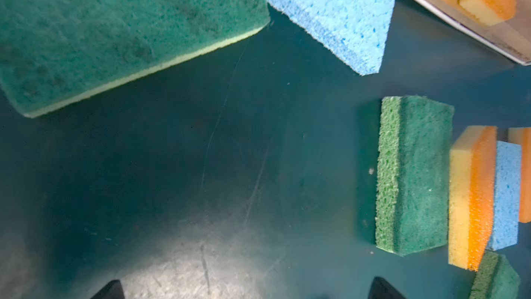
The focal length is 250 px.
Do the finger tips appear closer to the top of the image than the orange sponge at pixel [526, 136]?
No.
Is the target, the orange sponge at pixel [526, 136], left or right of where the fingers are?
Right.
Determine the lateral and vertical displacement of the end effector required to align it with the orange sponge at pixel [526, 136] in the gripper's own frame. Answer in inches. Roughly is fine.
Right: 14 inches, down: 2 inches.
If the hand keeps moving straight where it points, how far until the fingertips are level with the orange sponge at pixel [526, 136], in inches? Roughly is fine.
9 inches.
